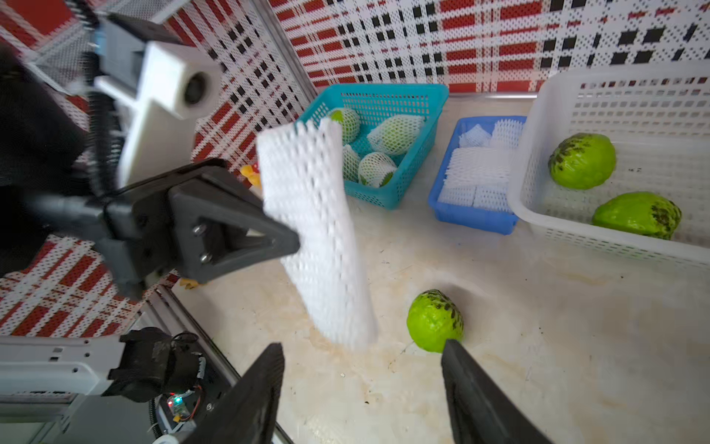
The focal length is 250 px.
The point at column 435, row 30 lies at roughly 0.562 m from the camera.
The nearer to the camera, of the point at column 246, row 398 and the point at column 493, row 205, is the point at column 246, row 398.
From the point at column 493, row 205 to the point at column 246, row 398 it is 0.403 m.
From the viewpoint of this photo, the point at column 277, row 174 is 0.161 m away.
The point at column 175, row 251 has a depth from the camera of 0.174 m.
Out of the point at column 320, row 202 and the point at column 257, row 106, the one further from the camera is the point at column 257, row 106.
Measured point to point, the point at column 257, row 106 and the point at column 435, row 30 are 0.543 m apart.
